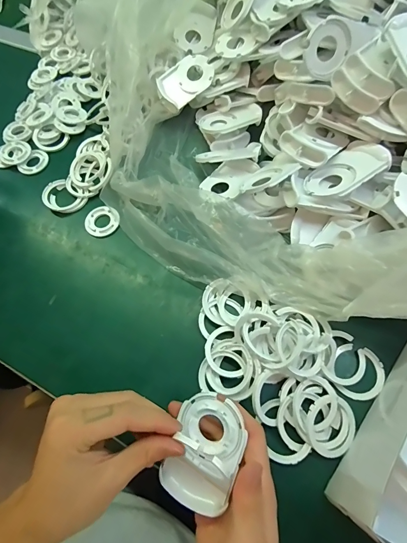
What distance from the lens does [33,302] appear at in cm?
37.1

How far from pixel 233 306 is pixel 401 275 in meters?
0.161

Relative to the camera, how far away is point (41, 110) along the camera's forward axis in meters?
0.480

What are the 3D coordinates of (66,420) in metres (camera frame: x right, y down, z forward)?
(-0.092, 0.099, 0.218)

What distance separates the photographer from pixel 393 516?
0.249 metres

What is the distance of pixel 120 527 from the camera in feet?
1.327

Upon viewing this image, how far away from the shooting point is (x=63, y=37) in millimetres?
560

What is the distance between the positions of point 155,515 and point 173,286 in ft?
0.982

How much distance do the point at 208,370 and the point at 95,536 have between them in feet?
0.833

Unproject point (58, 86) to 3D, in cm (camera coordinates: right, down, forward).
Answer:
(-23.7, -30.2, 49.4)

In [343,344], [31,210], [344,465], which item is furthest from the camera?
[31,210]

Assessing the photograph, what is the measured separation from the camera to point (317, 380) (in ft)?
1.009

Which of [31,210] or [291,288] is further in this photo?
[31,210]

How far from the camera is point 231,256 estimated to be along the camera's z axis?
0.354 m

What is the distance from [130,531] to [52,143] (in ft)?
1.735

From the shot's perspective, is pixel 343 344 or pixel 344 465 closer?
pixel 344 465

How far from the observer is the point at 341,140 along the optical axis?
37.0 centimetres

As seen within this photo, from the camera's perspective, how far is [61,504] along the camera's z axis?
8.20 inches

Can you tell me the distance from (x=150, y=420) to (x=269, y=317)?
144 millimetres

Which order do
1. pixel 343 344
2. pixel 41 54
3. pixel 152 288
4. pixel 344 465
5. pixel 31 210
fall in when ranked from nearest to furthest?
pixel 344 465 → pixel 343 344 → pixel 152 288 → pixel 31 210 → pixel 41 54

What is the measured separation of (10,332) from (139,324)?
0.147m

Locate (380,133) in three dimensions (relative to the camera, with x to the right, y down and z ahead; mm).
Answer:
(183, -143, 328)

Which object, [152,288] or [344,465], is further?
[152,288]
